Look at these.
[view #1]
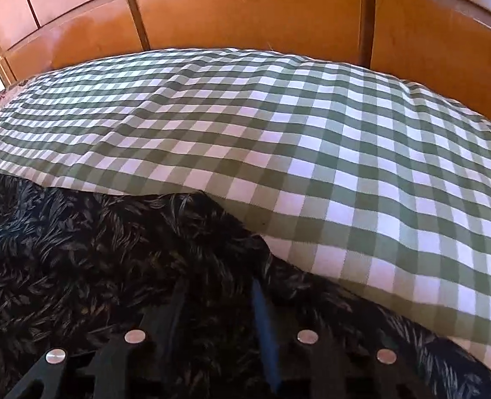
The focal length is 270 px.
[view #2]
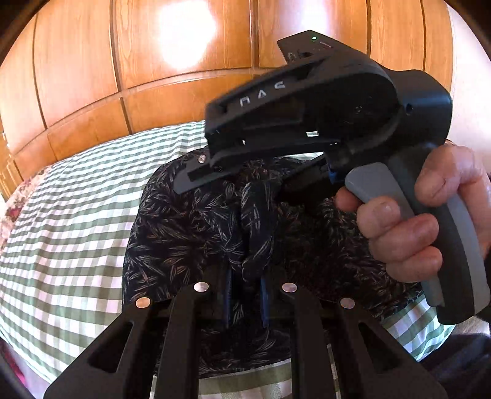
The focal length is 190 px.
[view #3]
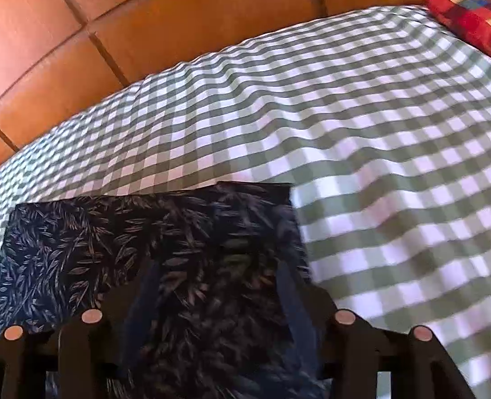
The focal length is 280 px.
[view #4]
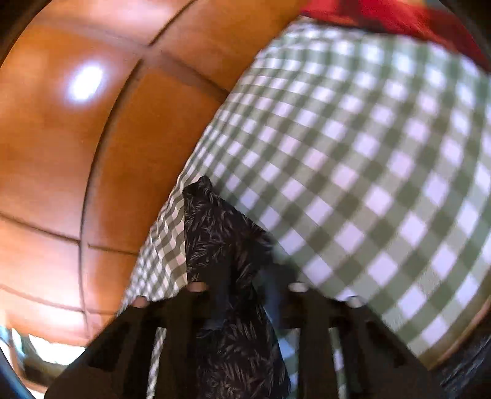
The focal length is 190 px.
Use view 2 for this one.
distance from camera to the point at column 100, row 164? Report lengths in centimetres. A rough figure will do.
36
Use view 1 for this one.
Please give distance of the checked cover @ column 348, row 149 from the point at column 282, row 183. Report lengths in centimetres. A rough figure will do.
7
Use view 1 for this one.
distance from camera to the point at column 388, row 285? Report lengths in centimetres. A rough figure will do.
13
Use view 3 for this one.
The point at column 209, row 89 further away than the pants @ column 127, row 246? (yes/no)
Yes
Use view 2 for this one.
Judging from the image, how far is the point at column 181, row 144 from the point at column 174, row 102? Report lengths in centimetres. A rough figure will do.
20
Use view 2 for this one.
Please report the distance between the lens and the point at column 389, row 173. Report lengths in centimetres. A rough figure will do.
7
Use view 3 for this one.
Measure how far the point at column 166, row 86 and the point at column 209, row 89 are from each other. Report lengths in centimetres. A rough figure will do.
8
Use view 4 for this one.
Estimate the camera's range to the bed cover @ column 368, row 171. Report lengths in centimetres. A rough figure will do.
10
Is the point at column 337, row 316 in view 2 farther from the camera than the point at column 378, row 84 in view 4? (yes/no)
No
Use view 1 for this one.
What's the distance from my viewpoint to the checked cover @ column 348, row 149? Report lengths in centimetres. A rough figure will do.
20
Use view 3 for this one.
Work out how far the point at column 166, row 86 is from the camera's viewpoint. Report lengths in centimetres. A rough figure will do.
35
